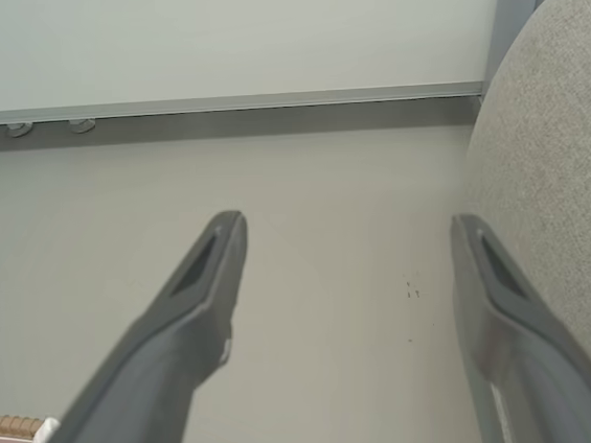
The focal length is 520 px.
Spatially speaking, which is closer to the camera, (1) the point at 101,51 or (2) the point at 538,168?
(2) the point at 538,168

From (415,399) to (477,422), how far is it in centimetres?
5.3

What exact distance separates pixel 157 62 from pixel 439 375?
0.459 metres

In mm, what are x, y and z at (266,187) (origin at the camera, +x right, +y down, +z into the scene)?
(-35, -42, 631)

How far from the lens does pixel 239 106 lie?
0.647m

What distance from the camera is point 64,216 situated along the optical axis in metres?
0.640

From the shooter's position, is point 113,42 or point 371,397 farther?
point 113,42

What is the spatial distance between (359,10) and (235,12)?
0.445ft

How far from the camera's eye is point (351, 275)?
535mm

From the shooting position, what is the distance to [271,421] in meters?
0.450

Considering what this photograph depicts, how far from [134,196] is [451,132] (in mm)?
413

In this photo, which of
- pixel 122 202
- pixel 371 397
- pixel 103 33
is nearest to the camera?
pixel 371 397

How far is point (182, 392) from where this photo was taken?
3.21 inches

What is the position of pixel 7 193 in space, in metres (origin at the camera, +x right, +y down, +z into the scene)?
(-0.369, -0.036, 0.681)

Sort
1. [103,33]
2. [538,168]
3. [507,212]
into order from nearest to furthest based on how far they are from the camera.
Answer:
[538,168] → [507,212] → [103,33]

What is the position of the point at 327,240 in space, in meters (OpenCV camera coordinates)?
(0.037, 0.021, 0.568)

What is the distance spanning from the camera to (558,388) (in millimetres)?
69

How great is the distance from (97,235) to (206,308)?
56.7cm

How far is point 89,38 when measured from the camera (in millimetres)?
584

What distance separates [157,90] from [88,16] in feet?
0.368

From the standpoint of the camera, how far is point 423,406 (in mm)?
441

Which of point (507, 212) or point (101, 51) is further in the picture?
point (101, 51)

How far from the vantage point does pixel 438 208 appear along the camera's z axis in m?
0.579
